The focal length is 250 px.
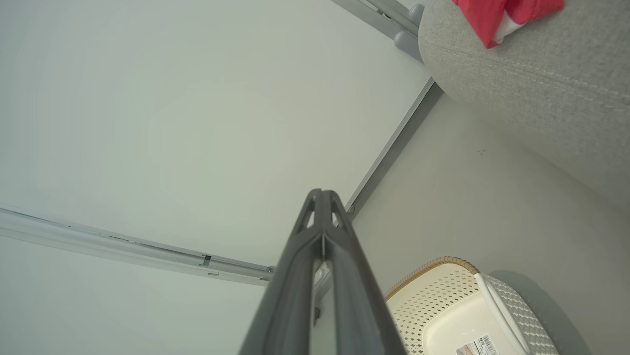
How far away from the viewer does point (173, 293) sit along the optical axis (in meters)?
0.78

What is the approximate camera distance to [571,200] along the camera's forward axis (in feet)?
1.26

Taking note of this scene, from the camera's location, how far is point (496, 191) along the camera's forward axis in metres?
0.51

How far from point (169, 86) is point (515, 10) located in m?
0.71

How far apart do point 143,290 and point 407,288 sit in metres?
0.80

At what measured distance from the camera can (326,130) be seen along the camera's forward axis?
0.75 m

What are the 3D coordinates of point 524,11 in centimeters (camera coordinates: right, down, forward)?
(15.6, -12.4, 17.2)

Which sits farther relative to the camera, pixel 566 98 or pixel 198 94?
pixel 198 94

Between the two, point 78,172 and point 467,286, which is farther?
point 78,172

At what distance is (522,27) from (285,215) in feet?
2.66

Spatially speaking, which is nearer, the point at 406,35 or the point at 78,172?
the point at 406,35

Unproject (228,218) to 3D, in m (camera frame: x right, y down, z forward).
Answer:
(-0.315, 0.150, 0.884)

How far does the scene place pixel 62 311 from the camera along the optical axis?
28.71 inches

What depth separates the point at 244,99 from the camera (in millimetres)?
675

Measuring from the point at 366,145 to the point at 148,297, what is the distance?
86.6 centimetres

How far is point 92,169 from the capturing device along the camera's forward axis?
72.5cm

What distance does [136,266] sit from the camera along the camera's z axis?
737mm

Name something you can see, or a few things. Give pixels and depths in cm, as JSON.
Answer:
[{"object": "clothing", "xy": [499, 17], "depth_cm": 18.6}]
